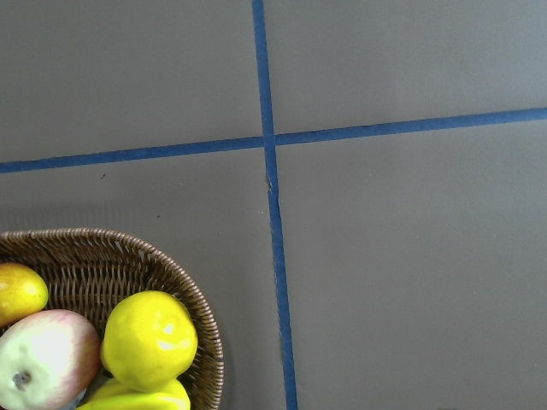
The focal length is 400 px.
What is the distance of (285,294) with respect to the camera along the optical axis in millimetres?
365

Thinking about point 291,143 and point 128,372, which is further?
point 291,143

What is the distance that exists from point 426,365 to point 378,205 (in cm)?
15.2

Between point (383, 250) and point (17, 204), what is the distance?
0.35 m

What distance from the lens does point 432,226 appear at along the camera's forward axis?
0.36 metres

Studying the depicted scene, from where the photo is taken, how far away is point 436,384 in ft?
1.18

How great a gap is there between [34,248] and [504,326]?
424 millimetres

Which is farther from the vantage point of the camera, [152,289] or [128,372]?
[152,289]

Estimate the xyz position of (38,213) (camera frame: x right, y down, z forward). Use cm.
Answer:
(-22.6, 1.0, 37.8)

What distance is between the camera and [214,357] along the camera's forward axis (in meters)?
0.33

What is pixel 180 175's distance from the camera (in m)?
0.37

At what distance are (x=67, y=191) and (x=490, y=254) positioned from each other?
0.40 m

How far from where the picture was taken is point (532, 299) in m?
0.35

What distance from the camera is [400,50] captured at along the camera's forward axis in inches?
13.91

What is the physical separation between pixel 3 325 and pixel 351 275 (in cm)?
30.3

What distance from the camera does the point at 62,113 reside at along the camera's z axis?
1.229 feet

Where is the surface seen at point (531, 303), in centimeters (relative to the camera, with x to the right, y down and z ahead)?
(23.0, 9.0, 35.3)

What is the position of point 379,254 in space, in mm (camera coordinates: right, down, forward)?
(95, 46, 359)

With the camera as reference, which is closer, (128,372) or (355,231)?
(128,372)

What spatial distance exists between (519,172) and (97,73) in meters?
0.40

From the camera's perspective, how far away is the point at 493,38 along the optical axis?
348 mm
